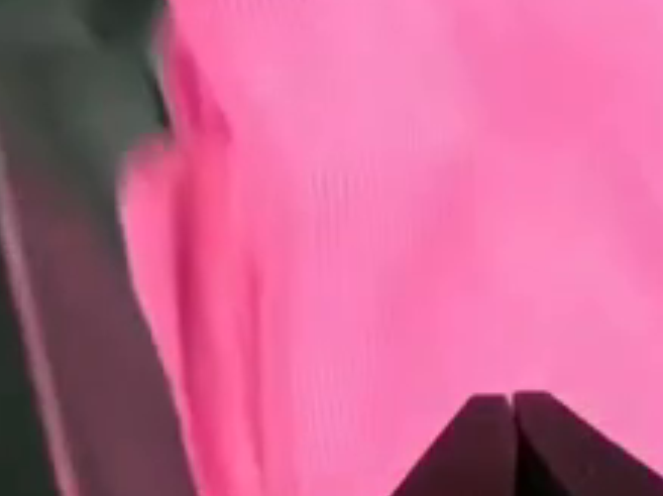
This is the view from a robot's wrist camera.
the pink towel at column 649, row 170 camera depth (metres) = 0.139
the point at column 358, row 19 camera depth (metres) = 0.144
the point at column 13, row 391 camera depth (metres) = 0.226
